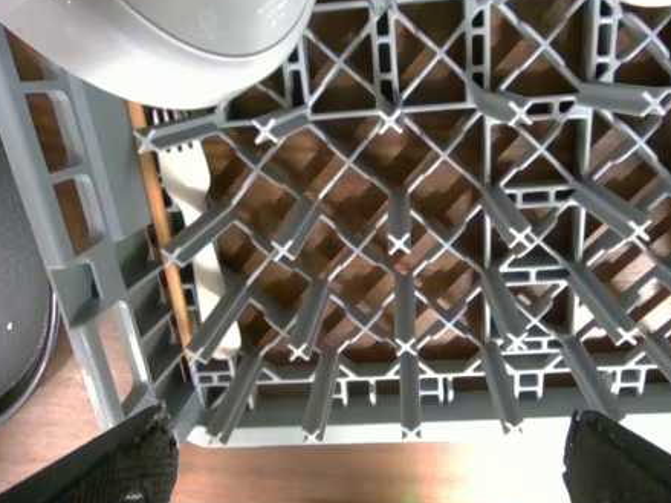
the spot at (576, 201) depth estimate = 27.4cm
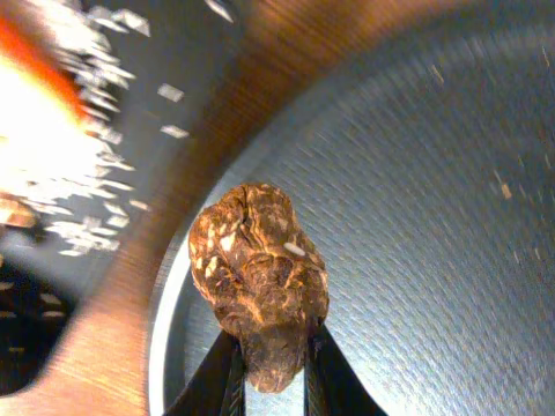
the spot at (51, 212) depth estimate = 16.6cm
